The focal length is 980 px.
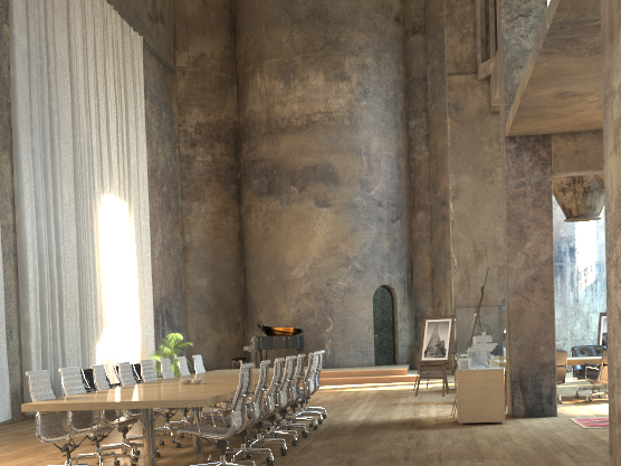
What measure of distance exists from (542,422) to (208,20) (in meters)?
19.8

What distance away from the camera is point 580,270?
27106mm

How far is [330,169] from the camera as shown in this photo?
2783 centimetres

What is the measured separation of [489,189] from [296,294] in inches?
331

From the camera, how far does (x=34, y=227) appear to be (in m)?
17.0

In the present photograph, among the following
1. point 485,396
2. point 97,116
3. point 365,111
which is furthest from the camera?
point 365,111

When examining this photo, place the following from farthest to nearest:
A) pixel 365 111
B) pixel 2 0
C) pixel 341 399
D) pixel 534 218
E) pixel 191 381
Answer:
pixel 365 111, pixel 341 399, pixel 2 0, pixel 534 218, pixel 191 381

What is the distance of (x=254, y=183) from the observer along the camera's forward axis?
94.7ft

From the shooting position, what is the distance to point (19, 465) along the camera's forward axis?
996 cm

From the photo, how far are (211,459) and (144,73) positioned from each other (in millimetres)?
17148

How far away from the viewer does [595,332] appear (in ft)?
89.3

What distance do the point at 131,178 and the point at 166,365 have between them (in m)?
10.6

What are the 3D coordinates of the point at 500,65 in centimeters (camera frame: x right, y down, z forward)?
(264, -228, 1433)

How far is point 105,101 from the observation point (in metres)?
21.7

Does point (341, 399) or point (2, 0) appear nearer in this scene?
point (2, 0)

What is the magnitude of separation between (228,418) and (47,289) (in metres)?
8.87

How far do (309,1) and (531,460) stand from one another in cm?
2116

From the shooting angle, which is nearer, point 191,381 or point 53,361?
point 191,381

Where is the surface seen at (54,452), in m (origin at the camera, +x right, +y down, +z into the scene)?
(-3.00, 2.54, 11.15)

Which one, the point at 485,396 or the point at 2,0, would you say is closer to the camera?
the point at 485,396

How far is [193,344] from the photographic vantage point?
92.2 feet

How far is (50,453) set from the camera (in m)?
11.0

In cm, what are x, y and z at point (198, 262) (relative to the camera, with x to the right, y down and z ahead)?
(-324, 84, 2844)
